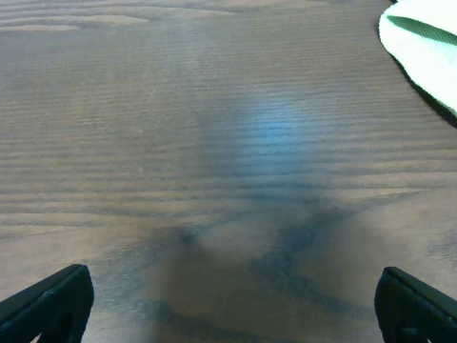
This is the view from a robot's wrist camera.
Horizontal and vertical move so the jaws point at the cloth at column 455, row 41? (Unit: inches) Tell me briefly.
Correction is 7.0 inches to the right and 2.3 inches up.
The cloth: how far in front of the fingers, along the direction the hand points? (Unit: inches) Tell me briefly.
It's 7.6 inches.
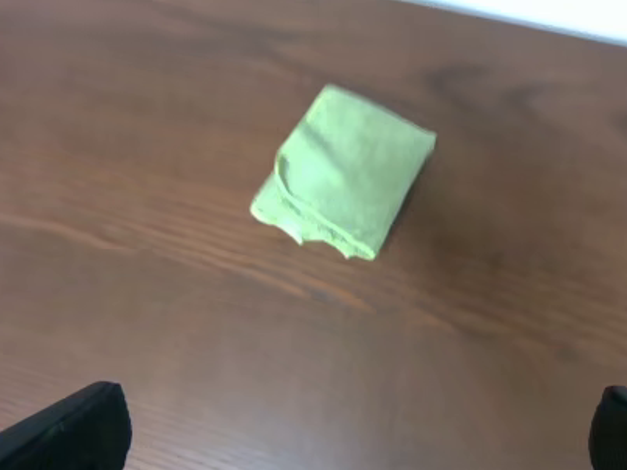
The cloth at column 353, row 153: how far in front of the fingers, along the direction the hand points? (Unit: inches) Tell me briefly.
It's 14.4 inches.
